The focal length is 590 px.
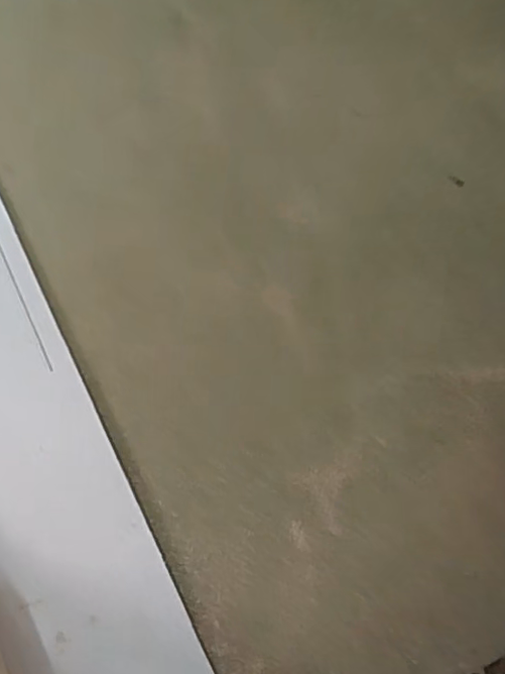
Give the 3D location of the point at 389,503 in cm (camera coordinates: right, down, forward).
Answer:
(14.7, 18.2, 63.0)

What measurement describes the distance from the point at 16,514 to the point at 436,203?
67.9 cm

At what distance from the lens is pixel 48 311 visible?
722 mm

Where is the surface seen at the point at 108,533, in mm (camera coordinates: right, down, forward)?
(-149, 204, 578)

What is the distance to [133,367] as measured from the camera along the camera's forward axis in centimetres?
70.1

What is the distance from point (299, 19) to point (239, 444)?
0.696m

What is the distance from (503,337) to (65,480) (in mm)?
555

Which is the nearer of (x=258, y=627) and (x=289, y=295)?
(x=258, y=627)

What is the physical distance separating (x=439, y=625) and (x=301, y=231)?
0.497 meters

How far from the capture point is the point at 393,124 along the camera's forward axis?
2.996 ft

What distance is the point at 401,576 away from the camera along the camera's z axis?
0.596 meters

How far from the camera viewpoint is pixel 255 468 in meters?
0.641

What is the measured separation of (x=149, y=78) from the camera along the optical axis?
93.1 centimetres

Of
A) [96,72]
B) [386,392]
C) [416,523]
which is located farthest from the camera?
[96,72]

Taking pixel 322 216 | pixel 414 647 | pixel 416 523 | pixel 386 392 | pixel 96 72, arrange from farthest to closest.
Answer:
1. pixel 96 72
2. pixel 322 216
3. pixel 386 392
4. pixel 416 523
5. pixel 414 647

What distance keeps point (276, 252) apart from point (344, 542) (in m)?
0.364

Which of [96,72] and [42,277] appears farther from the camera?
[96,72]

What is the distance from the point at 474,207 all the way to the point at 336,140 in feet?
0.699

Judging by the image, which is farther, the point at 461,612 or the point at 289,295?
the point at 289,295

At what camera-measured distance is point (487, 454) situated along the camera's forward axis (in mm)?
656

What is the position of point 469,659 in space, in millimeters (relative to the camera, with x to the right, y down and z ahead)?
(210, 314, 553)

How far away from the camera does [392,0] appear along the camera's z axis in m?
1.036

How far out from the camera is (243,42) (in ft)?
3.205
